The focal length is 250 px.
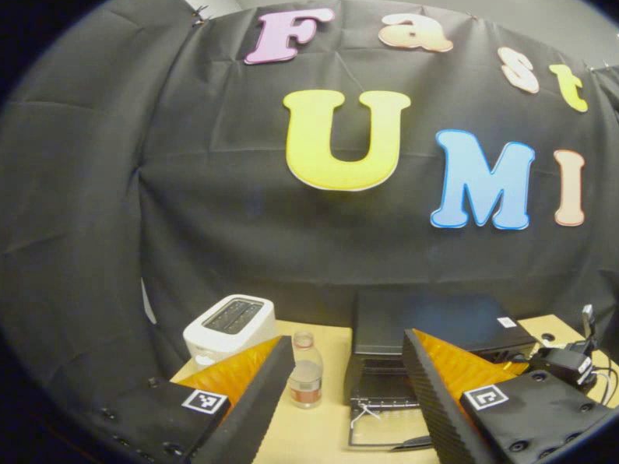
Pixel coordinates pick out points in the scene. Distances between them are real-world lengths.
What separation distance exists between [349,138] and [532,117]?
2.198 ft

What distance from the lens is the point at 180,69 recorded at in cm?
64.3

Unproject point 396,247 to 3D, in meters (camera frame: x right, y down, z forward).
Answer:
(0.241, 0.049, 0.659)

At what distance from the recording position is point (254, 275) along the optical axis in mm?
727

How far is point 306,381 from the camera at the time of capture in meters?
0.358

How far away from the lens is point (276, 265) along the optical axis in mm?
711

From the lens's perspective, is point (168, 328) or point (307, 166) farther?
point (168, 328)

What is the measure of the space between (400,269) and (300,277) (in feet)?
0.956

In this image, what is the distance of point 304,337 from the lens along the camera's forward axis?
359 millimetres

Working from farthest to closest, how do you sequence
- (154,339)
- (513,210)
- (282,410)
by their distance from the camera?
(154,339) > (513,210) > (282,410)

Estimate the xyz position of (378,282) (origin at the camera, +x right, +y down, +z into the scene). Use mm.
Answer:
(196, 170, 689)

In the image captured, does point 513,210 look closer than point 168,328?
Yes

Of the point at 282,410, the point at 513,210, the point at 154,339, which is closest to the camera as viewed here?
the point at 282,410

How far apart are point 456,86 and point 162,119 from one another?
0.966 meters

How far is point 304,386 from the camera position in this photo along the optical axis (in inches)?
14.25

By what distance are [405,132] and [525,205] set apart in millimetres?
479

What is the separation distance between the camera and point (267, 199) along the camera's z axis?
67.1 cm

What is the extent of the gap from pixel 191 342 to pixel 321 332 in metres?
0.415

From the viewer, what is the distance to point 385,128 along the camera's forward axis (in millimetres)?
591

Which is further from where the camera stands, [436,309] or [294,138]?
[294,138]

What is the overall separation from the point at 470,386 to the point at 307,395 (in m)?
0.412

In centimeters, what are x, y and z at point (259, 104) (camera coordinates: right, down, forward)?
(-15.8, -41.8, 63.3)

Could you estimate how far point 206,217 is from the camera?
703 mm
